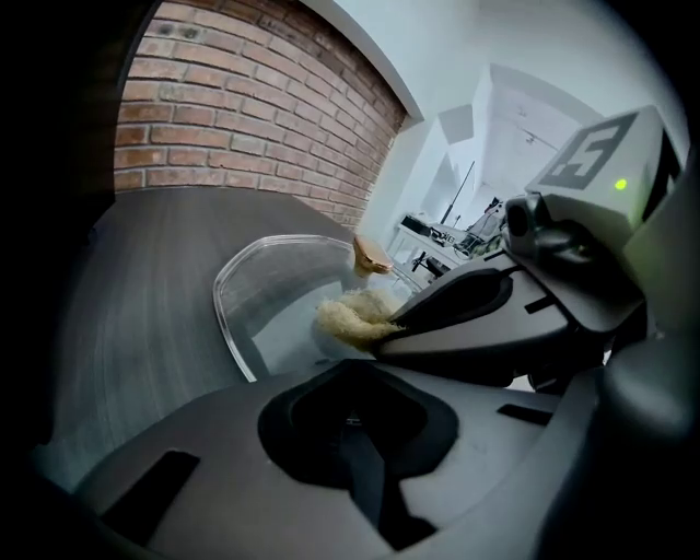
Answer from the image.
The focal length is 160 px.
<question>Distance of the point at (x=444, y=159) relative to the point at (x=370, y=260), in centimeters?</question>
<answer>About 169.3 cm, straight-line.</answer>
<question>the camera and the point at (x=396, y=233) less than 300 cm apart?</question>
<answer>yes</answer>
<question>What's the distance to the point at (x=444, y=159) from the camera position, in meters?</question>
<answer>Approximately 1.181 m.</answer>
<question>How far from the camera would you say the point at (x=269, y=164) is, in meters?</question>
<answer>I'd say 0.483 m.</answer>
